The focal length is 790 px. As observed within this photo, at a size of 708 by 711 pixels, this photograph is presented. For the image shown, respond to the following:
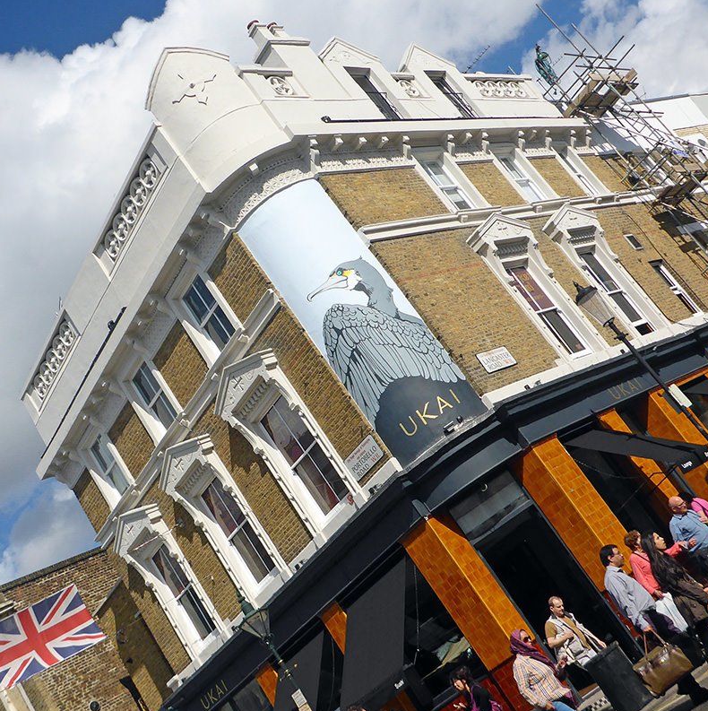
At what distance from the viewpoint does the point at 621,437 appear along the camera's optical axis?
16.6 metres

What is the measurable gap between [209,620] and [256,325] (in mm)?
7861

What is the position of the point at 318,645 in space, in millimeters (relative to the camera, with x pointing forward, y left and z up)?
(16502, 743, -6031)

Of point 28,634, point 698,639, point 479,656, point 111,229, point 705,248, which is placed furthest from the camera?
point 705,248

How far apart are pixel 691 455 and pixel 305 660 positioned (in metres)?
8.90

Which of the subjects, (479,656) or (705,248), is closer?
(479,656)

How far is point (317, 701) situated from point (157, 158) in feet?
41.6

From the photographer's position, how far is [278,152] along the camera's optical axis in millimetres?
17338

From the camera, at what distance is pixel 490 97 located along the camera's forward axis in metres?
24.5

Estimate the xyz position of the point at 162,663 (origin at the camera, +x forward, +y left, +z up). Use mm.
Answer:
(21785, 5296, -8497)

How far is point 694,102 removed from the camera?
104ft

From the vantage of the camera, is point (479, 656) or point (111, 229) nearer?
point (479, 656)

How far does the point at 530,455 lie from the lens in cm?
1559

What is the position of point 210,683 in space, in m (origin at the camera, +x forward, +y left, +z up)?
(19.20, 3.50, -7.98)

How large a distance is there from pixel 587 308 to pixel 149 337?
36.4ft

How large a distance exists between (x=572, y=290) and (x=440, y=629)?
910 cm

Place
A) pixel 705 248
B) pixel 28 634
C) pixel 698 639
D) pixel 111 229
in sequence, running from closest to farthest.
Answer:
pixel 698 639 < pixel 28 634 < pixel 111 229 < pixel 705 248

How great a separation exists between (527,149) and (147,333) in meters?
12.5

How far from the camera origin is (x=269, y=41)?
19838 mm

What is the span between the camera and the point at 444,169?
20.9 meters

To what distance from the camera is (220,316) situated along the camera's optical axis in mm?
18711

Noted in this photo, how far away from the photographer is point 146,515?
807 inches

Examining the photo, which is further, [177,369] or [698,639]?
[177,369]
